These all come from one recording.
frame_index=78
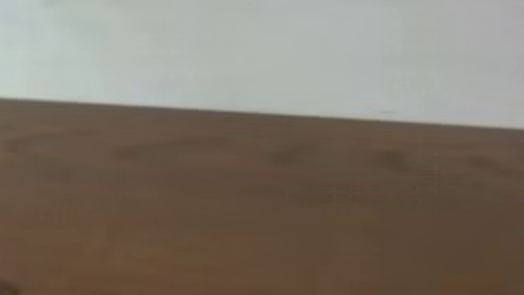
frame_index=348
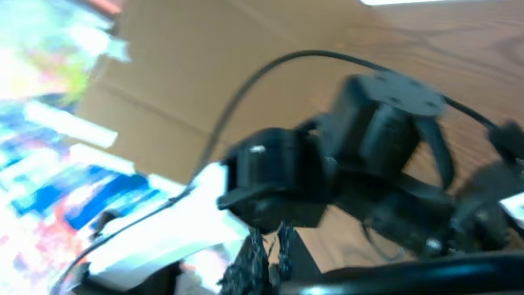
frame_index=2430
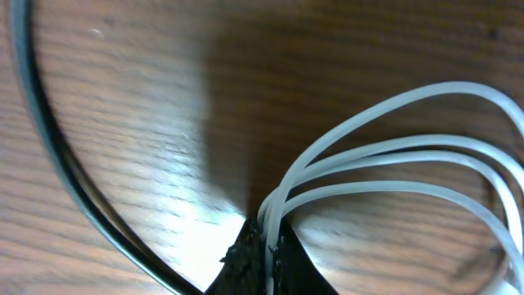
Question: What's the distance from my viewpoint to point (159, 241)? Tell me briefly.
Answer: It's roughly 4.1 inches from the lens.

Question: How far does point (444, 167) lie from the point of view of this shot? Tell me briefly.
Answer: It's 3.2 inches away.

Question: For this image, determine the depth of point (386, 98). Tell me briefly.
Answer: Its depth is about 3.0 inches.

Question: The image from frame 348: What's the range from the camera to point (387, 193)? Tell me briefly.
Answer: Looks like 9.8 inches.

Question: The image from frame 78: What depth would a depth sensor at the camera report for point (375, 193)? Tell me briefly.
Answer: Roughly 19.9 inches.

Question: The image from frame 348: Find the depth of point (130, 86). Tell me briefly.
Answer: 34.7 inches.

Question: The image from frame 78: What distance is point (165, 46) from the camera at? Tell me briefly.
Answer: Roughly 23.7 inches.

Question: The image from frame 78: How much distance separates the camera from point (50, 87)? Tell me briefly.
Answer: It's roughly 24.5 inches from the lens.

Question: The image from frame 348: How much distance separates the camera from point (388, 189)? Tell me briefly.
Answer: 9.8 inches or so.

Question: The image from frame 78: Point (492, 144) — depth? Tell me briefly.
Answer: About 23.7 inches.

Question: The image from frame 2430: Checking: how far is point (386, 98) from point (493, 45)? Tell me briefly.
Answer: I'd say 1.1 inches.

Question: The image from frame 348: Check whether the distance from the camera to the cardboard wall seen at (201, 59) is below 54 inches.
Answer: Yes.

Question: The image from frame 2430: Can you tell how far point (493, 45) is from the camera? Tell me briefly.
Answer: It's roughly 2.7 inches from the lens.

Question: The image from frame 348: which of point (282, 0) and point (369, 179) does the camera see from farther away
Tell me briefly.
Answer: Point (282, 0) is further.

